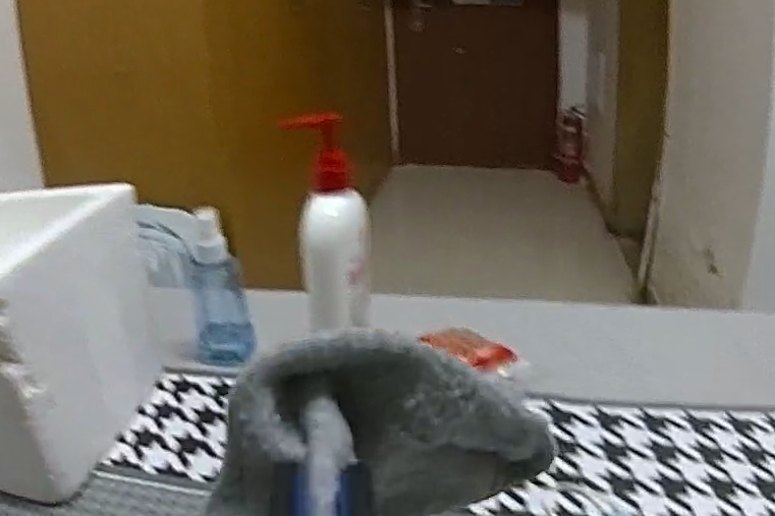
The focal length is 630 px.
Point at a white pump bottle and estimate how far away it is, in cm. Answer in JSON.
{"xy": [334, 250], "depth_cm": 41.4}
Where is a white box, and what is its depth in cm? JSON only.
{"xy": [13, 342], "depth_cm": 31.7}
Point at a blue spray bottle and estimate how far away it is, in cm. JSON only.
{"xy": [222, 301], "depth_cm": 49.4}
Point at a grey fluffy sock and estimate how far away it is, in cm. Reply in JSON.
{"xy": [400, 413], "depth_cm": 13.2}
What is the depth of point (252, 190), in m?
1.732
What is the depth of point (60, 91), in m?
1.531
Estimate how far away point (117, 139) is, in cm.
156.1
